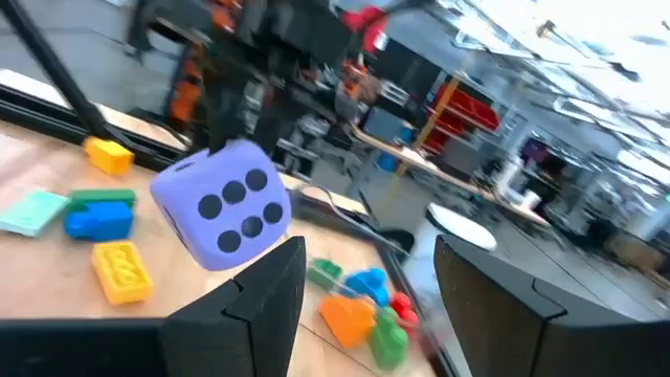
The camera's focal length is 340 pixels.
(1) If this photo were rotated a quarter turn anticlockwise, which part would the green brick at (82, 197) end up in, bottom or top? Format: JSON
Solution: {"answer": "bottom"}
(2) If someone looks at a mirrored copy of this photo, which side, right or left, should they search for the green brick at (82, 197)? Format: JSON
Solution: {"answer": "right"}
